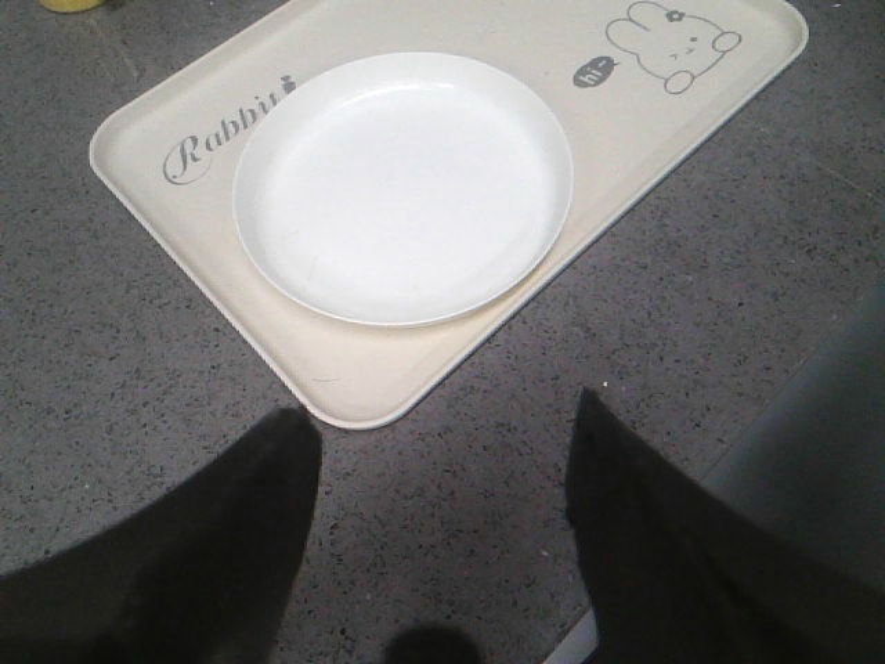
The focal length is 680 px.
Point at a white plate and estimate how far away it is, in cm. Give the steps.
Location: (404, 186)
Edge pixels: (234, 188), (571, 188)
Apparent span = 571 - 234 = 337 px
True span ≈ 18.3 cm
Distance from the camera = focal length × true span / apparent span = 680 × 18.3 / 337 = 36.9 cm
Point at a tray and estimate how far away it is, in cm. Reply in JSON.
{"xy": [640, 79], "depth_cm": 41.5}
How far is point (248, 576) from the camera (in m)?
0.09
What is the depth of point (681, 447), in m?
0.31
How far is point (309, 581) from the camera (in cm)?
29.1
